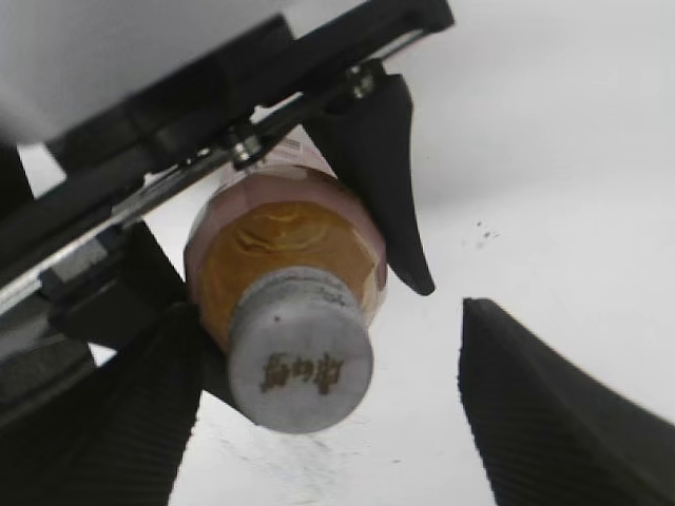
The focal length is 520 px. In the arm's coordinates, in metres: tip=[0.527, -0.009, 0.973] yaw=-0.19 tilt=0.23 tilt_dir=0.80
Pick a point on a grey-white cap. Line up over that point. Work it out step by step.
Grey-white cap: at (301, 363)
Where the gripper would land: (334, 341)
Offset right in the image ≈ -0.010 m
Offset up in the image ≈ 0.006 m (as if seen from straight overhead; perspective puts the point's pixel below the landing spot)
Image right, in the arm's axes = (cos(yaw), sin(yaw)) = (cos(-0.19), sin(-0.19)) = (0.982, -0.189)
Image up, in the arm's axes = (-sin(yaw), cos(yaw)) = (0.189, 0.982)
Move = offset right × image right + offset up × image up = -0.010 × (0.982, -0.189) + 0.006 × (0.189, 0.982) = (-0.009, 0.008) m
Target = tip + move = (0.527, -0.009) + (-0.009, 0.008) = (0.518, -0.001) m
Length of the move = √((-0.009)² + 0.008²) = 0.012 m
Lined up already (within 0.02 m)? 0.012 < 0.02, so yes
